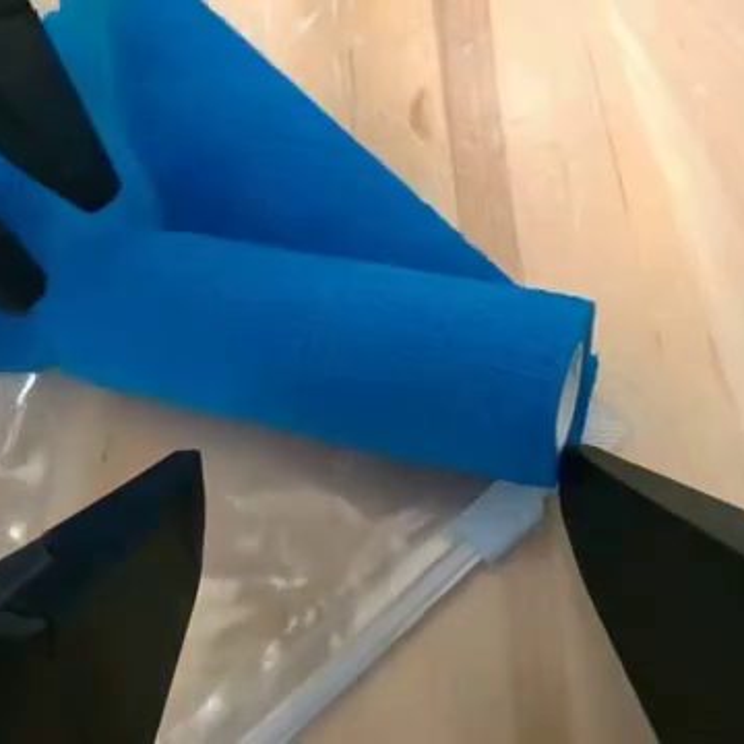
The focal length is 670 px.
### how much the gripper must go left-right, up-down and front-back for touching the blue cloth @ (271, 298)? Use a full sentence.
I can touch the blue cloth with my fingertips by moving 1.9 centimeters to the left, 2.6 centimeters up and 1.7 centimeters forward.

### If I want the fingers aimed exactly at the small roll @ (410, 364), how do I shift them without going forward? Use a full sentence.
Centering the claw on the small roll @ (410, 364) means moving it 0.3 centimeters to the right and 2.0 centimeters up.

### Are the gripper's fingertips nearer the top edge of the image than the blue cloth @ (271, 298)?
No.

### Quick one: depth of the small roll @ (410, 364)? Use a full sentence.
The z-distance from the camera to the small roll @ (410, 364) is 10.3 centimeters.

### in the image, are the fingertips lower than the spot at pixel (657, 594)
No.

